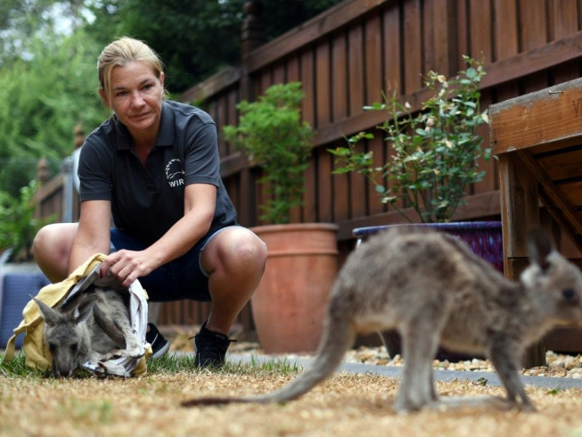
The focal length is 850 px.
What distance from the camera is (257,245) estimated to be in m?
4.51

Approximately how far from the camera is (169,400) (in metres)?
2.91

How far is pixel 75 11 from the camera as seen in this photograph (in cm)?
2833

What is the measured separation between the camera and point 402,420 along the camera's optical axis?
240cm

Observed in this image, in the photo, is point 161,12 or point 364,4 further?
point 161,12

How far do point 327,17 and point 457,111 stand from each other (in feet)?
7.76

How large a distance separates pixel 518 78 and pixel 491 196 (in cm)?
79

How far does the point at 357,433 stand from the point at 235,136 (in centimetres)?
553

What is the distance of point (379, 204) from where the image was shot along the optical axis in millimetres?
6667

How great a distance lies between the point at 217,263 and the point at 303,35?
3674mm

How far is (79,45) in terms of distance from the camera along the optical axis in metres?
22.0

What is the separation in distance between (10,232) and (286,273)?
7.94 metres

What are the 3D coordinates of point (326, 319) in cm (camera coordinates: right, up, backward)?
(12, -33, -279)

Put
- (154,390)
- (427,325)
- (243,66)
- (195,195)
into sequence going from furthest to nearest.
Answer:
(243,66) > (195,195) > (154,390) > (427,325)

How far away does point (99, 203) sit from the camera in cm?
458

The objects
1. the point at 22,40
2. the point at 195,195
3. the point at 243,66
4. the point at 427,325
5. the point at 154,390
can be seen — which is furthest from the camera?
the point at 22,40

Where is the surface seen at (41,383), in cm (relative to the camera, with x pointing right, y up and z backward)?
(-106, -70, -360)

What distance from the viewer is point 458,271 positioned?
102 inches

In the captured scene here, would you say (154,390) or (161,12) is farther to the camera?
(161,12)

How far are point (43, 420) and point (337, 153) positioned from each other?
12.1 feet

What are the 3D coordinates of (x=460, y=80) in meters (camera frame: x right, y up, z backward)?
(1.08, 0.88, -5.38)

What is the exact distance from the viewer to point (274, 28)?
9.58m

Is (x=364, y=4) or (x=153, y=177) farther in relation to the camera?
(x=364, y=4)
